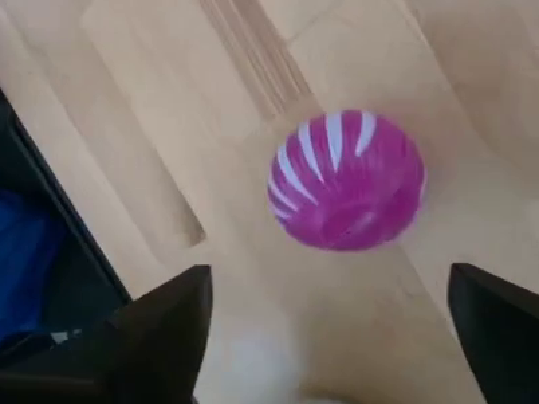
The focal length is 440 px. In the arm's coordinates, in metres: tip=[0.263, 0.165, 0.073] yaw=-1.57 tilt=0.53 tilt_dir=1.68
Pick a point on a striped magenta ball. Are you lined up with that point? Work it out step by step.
Striped magenta ball: pixel (343, 181)
Going straight down, the gripper lands at: (378, 226)
Gap right in the image ≈ -0.010 m
Gap up in the image ≈ 0.015 m
Image right, in the arm's axes = (cos(yaw), sin(yaw)) = (cos(-1.57), sin(-1.57)) = (0.001, -1.000)
Image up, in the arm's axes = (-sin(yaw), cos(yaw)) = (1.000, 0.001)
Move = gap right · image right + gap up · image up = -0.010 · (0.001, -1.000) + 0.015 · (1.000, 0.001) = (0.015, 0.010) m
Target = tip + move = (0.263, 0.165) + (0.015, 0.010) = (0.278, 0.175) m
Distance to move = √(0.015² + 0.010²) = 0.018 m
Lined up (within 0.02 m)? 0.018 < 0.02, so yes
